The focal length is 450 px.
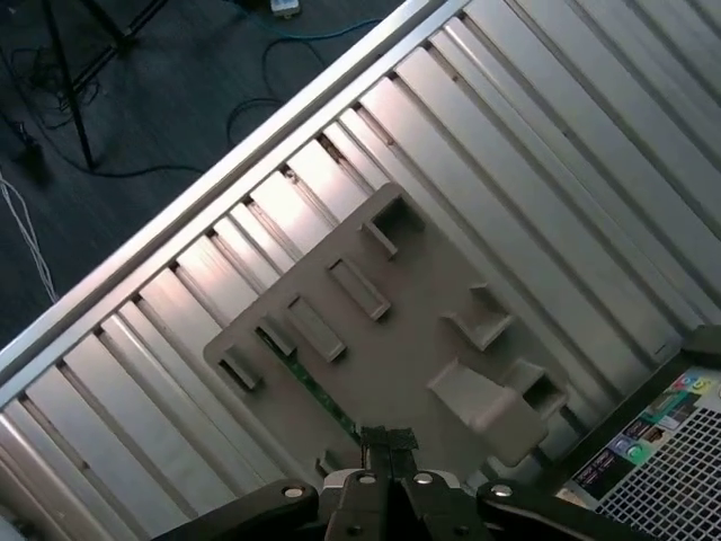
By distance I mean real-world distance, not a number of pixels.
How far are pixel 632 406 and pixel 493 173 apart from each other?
0.214 meters

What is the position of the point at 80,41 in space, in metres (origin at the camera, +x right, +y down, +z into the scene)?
(-0.756, -0.641, 1.199)

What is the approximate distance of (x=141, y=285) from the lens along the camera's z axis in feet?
1.186

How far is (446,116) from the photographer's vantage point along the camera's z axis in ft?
1.216

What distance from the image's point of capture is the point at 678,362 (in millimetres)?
346

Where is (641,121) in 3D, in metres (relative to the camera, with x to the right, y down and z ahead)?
(0.239, -0.132, 0.372)

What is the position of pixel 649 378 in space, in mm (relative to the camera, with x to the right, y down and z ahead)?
(229, 79, 347)

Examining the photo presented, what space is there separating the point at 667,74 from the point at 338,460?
1.379 ft

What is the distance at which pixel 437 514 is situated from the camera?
95 millimetres

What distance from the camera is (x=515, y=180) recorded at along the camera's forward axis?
0.370 meters

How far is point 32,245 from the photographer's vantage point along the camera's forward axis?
118.9 cm

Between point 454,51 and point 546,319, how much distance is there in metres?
0.237

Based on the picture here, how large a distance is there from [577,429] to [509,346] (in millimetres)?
91

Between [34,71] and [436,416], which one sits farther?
[34,71]

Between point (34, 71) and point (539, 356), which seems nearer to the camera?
point (539, 356)

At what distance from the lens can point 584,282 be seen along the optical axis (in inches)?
14.45

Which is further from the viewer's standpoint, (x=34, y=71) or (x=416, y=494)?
(x=34, y=71)

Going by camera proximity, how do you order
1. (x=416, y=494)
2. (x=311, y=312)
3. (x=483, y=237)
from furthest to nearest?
1. (x=483, y=237)
2. (x=311, y=312)
3. (x=416, y=494)

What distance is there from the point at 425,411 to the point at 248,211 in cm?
21.5

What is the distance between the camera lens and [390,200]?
32.0 centimetres

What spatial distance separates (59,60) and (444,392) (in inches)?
47.64

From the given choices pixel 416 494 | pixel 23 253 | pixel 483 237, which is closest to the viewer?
pixel 416 494

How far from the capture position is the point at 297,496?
0.103 meters
